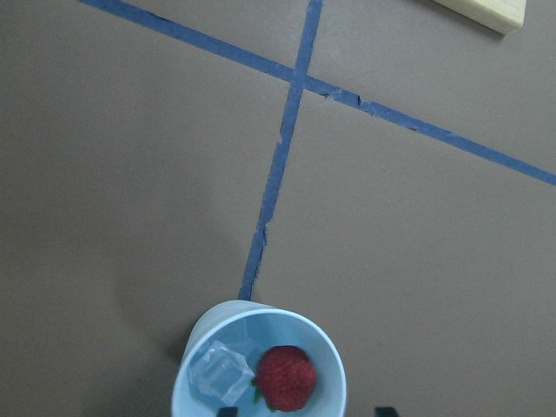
<question>Of pixel (x=53, y=75) and pixel (x=341, y=337), which is a longer way from the camera?</question>
<answer>pixel (x=341, y=337)</answer>
<question>Is it more than 50 centimetres from the camera to pixel (x=524, y=234)? Return a boolean.</question>
<answer>false</answer>
<question>Which one is more in the foreground, pixel (x=110, y=173) or pixel (x=543, y=317)?</question>
<answer>pixel (x=110, y=173)</answer>
<question>Straight-line distance, pixel (x=296, y=369) to pixel (x=110, y=173)?</question>
<answer>about 15.4 centimetres</answer>
